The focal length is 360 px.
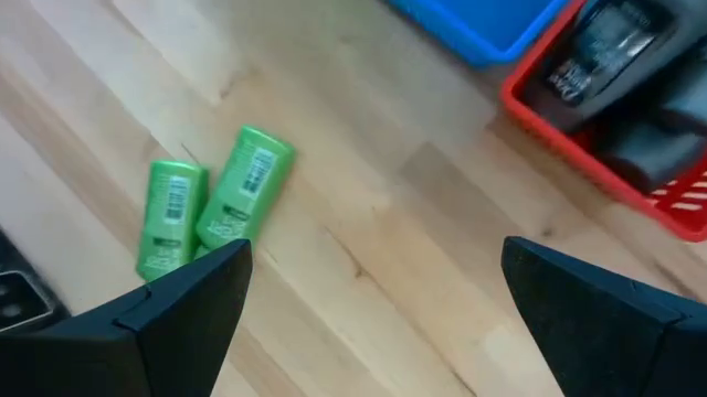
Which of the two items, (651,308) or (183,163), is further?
(183,163)

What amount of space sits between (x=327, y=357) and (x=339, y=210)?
0.326 ft

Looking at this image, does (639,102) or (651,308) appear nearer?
(651,308)

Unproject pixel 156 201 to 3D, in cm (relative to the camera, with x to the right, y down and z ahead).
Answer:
(-12.6, 0.3, 23.1)

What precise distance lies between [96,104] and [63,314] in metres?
0.16

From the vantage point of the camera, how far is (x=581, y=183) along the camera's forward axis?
218mm

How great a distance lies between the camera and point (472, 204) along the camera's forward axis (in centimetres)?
22.8

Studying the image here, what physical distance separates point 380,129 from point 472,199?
74 millimetres

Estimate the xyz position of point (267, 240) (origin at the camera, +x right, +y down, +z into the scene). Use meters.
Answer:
(-0.058, 0.030, 0.248)

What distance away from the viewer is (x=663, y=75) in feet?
0.53

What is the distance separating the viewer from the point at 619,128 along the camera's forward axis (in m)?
0.18

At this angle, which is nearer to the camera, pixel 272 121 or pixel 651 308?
pixel 651 308

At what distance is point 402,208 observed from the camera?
234mm

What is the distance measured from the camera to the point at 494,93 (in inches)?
8.94

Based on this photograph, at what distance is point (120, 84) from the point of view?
267mm

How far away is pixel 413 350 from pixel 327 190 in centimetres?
11.8

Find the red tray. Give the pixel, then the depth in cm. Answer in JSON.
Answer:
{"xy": [598, 165], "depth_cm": 16.4}

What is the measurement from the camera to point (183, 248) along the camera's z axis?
23.2cm
